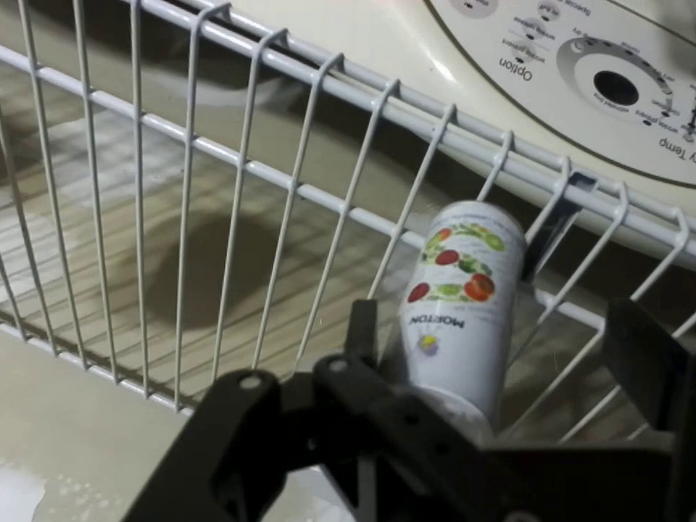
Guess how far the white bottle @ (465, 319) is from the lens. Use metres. 0.168 m
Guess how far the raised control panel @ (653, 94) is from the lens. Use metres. 0.373 m
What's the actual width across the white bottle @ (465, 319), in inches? 1.5 in
